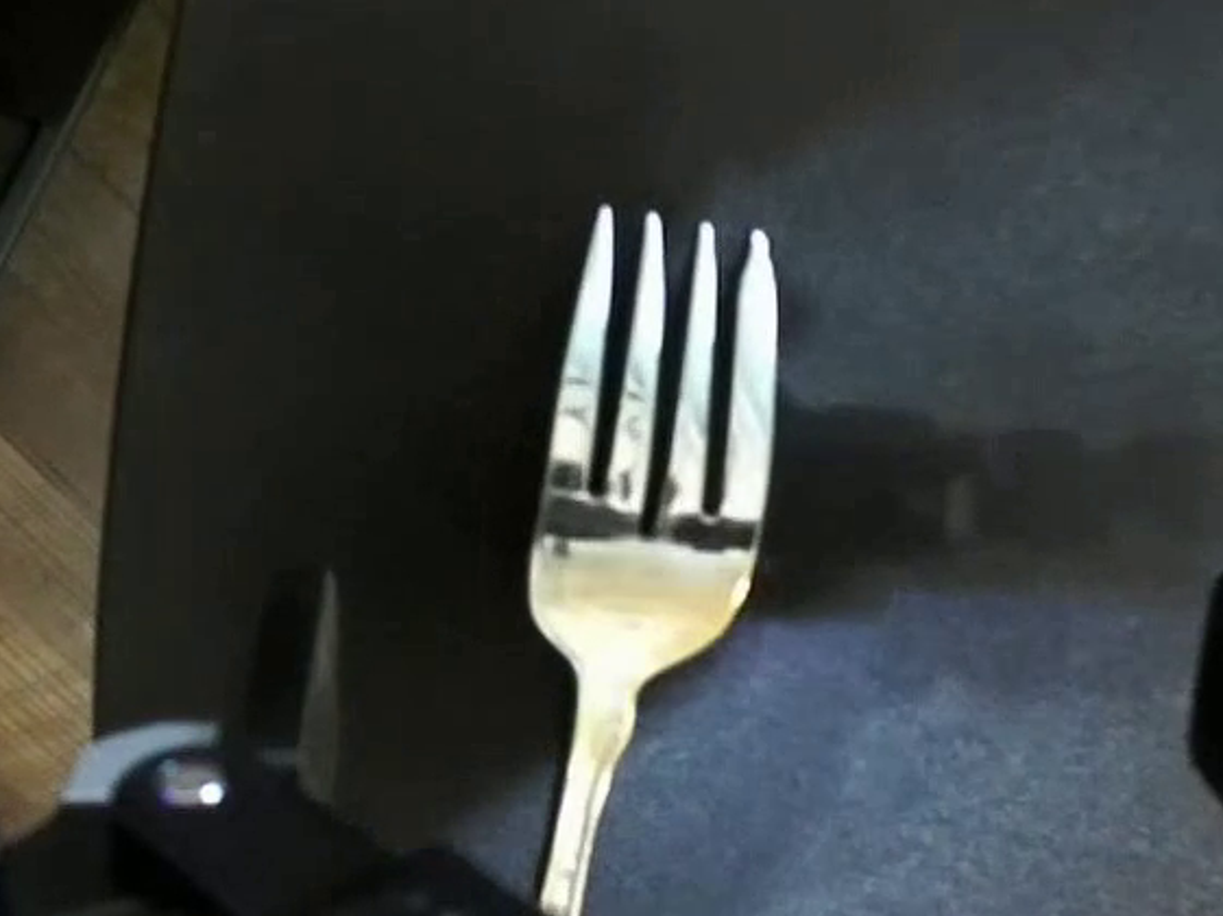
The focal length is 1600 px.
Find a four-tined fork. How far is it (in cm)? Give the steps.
Position in the image: (644, 579)
Edge pixels: (531, 555), (748, 591)
Span in pixels = sqrt((748 - 531)^2 + (591 - 555)^2) = 220 px
Actual span: about 2.6 cm
Depth = focal length * actual span / span in pixels = 1600 * 2.6 / 220 = 18.9 cm
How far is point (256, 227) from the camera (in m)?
0.20
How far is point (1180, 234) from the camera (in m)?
0.20
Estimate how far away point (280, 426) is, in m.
0.20
